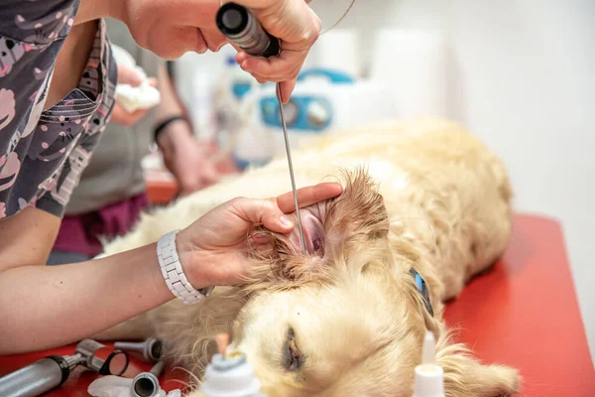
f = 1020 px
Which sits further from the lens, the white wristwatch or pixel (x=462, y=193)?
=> pixel (x=462, y=193)
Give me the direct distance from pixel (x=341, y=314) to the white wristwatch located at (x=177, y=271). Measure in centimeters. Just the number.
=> 14.0
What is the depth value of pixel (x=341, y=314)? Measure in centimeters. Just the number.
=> 81.6
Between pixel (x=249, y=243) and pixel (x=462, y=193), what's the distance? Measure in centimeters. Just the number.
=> 36.7
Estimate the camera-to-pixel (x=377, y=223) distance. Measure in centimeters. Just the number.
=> 87.4
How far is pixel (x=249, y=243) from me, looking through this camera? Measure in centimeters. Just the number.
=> 85.5
